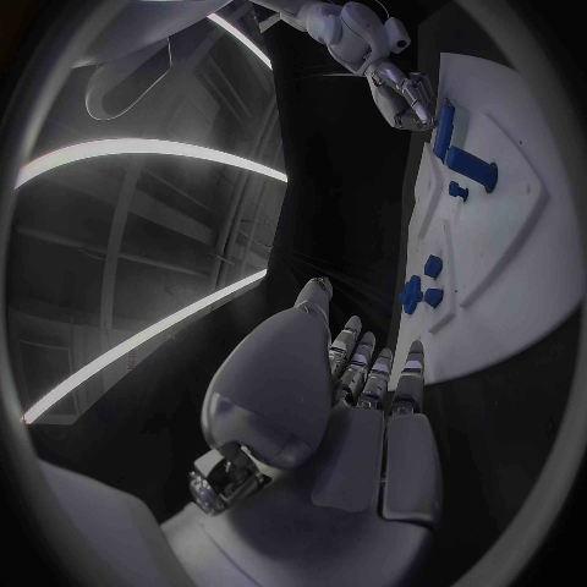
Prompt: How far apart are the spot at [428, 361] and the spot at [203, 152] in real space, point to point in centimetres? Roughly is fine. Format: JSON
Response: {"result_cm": 192}

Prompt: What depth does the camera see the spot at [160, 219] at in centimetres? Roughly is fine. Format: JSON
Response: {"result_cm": 159}

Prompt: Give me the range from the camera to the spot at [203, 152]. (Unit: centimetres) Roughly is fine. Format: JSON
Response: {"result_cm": 126}

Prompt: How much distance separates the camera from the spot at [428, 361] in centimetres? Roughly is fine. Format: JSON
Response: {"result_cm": 14}

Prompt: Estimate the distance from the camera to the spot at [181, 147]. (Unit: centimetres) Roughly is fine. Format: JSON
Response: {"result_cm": 104}

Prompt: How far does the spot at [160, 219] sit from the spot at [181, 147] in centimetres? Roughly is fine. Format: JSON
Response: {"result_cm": 91}

